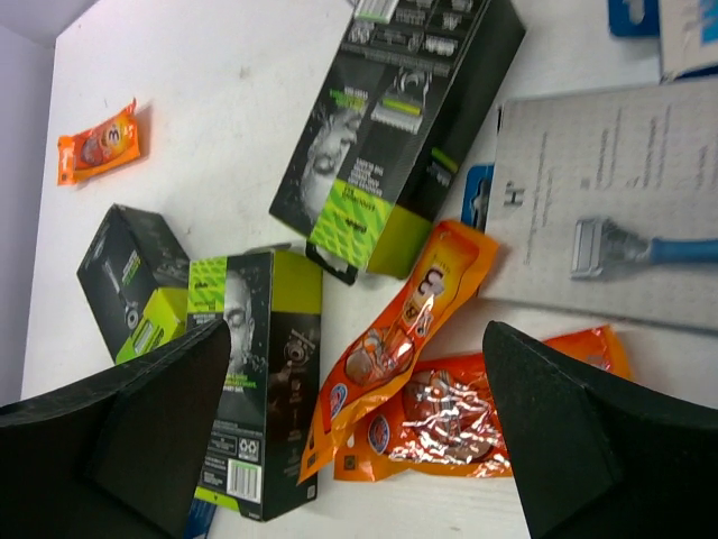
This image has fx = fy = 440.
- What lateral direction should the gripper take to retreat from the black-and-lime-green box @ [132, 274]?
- right
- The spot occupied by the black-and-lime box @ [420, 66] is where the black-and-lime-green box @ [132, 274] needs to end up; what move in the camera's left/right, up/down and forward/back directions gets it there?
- right 24.7 cm, then up 12.4 cm, then back 15.4 cm
